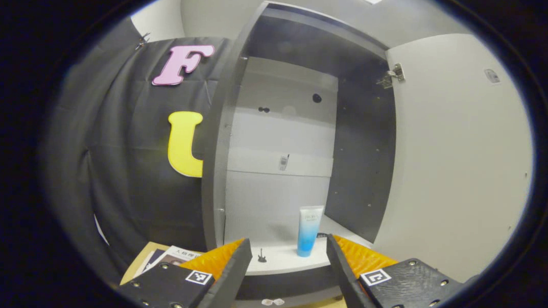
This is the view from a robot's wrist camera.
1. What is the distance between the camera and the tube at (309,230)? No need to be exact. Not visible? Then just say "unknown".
I'd estimate 0.29 m.
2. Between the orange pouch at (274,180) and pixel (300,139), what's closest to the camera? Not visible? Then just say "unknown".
unknown
